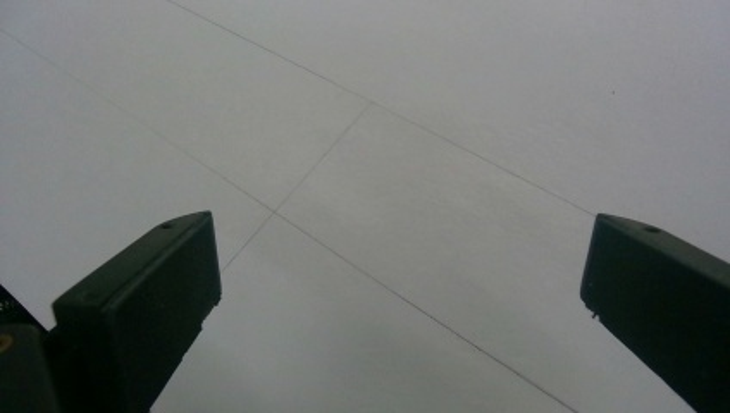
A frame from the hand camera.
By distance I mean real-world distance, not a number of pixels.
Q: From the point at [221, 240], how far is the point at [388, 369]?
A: ~4.2 inches
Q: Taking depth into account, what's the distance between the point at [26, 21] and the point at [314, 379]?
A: ~13.3 inches
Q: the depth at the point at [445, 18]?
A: ~10.6 inches
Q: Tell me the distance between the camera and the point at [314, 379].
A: ~6.6 inches
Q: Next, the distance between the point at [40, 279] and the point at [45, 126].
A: ~4.1 inches
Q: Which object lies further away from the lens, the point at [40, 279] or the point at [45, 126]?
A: The point at [45, 126]
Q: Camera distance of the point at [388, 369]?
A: ~6.6 inches
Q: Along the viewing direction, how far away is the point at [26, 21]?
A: ~11.1 inches
